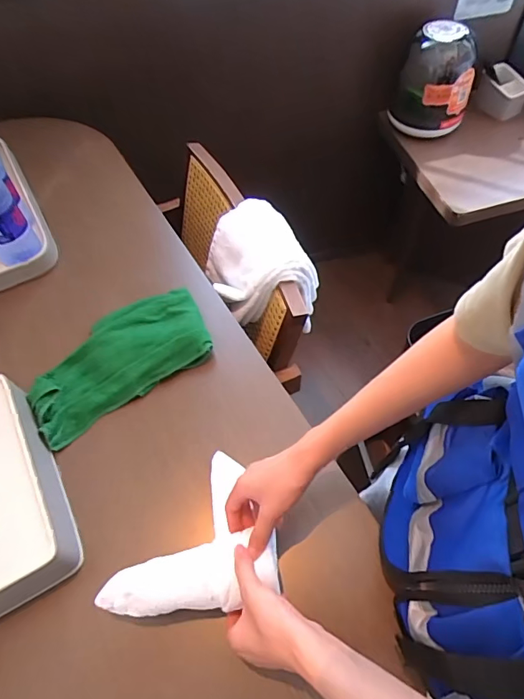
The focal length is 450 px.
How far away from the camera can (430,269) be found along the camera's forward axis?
5.609 feet

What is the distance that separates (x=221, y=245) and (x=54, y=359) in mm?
350

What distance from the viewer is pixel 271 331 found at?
75.4 centimetres

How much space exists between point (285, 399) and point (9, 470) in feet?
1.132

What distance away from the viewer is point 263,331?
776 mm

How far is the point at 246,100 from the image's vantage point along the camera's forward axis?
1311 millimetres

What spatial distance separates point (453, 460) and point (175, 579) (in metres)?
0.293

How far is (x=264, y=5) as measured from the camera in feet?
3.437

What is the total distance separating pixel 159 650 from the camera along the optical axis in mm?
480

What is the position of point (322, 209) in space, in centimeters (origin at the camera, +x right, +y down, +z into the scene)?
(22.3, -51.7, 165.1)

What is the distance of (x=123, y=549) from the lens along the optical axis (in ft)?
1.750

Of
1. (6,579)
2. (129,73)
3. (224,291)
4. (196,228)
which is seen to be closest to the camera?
(6,579)

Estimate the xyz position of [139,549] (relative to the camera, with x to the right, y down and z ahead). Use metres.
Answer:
(-0.140, 0.231, 0.531)

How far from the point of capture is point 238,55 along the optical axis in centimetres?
117.9

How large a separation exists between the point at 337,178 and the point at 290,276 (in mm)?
1015

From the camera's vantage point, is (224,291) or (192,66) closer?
(224,291)

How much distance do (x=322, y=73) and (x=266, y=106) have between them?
0.185 meters

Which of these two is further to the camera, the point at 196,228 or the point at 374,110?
the point at 374,110

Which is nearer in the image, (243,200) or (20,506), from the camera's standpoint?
(20,506)

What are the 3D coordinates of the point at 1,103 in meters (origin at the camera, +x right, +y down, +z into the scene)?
(-0.606, -0.575, 1.064)

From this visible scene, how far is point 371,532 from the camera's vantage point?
0.530m

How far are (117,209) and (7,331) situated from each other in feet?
0.947

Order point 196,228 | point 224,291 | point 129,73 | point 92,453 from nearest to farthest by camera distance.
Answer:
1. point 92,453
2. point 224,291
3. point 196,228
4. point 129,73
